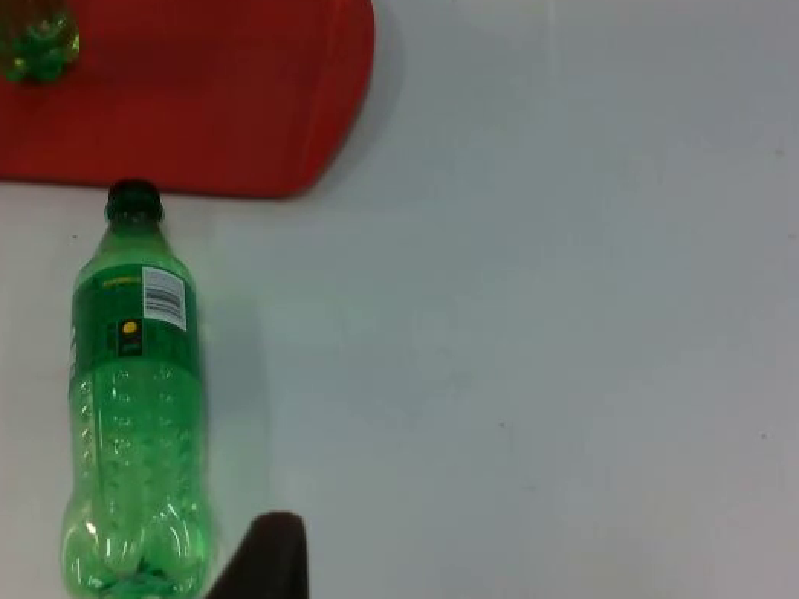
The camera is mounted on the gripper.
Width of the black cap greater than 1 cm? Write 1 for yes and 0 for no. 1
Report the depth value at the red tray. about 64.9 cm
